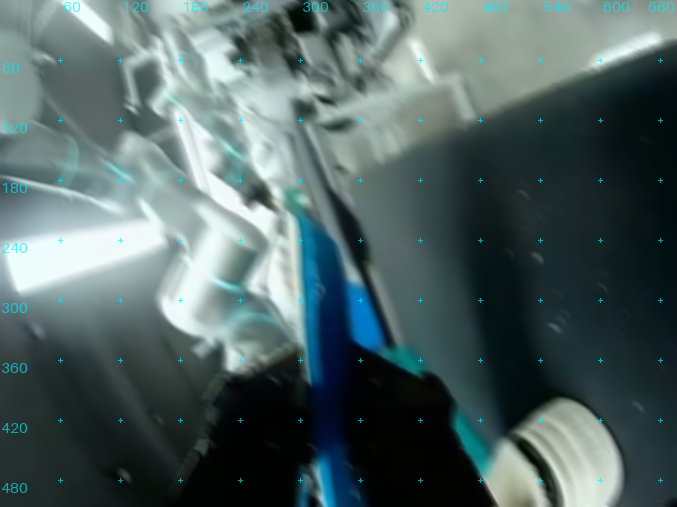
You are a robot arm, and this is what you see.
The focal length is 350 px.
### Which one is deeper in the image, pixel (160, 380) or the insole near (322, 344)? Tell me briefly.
Pixel (160, 380) is the farther one.

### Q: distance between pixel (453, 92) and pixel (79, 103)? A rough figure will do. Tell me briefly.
About 4.0 m apart.

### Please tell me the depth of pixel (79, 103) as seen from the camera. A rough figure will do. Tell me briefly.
It's about 2.9 m away.

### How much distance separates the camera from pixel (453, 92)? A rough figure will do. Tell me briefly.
It's 1.3 m away.

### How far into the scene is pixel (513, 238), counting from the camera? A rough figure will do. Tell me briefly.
I'd estimate 0.2 m.

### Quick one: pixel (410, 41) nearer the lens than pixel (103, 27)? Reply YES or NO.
YES

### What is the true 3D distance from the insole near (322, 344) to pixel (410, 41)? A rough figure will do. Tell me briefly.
About 1.8 m.

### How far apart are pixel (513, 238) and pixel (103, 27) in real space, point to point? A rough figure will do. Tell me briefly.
Roughly 4.5 m in a straight line.

